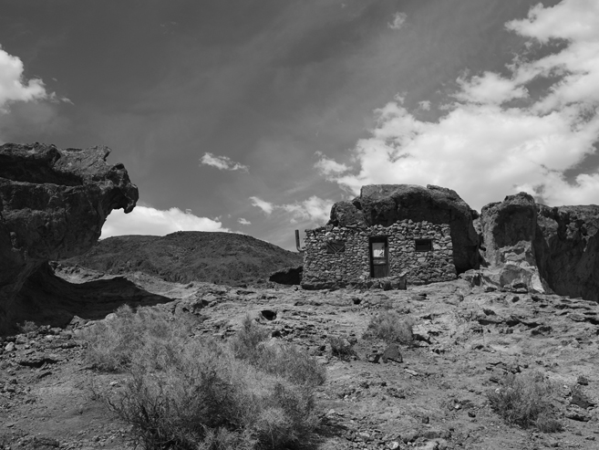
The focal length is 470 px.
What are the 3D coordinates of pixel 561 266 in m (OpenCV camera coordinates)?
(12.56, 1.98, 22.92)

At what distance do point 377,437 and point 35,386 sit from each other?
5.53 m

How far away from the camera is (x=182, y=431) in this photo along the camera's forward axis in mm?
4689

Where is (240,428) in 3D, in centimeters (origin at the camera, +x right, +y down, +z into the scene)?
(-61, 211, 485)

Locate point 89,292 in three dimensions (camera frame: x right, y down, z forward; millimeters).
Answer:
(-7484, 2411, 16573)

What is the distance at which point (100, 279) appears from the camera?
1819 cm

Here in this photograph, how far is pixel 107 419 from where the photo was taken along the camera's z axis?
5.66m

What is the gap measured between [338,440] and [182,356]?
6.82ft

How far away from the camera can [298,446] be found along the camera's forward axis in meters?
5.15

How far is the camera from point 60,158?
15837 mm

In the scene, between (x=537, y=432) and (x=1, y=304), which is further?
(x=1, y=304)

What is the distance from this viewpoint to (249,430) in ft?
15.7

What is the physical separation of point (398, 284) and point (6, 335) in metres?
11.3

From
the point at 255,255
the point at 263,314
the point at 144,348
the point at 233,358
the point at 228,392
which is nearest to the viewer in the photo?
the point at 228,392

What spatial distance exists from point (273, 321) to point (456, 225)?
946 cm

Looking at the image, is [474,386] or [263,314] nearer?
[474,386]

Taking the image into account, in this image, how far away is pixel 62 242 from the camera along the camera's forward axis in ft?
47.0

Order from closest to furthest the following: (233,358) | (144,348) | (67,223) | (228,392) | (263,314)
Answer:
1. (228,392)
2. (233,358)
3. (144,348)
4. (263,314)
5. (67,223)

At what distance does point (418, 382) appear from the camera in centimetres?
760

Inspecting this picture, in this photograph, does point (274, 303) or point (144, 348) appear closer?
point (144, 348)

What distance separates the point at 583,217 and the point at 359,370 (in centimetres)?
2085

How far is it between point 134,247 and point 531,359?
5058 centimetres

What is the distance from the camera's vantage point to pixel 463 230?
17415 mm
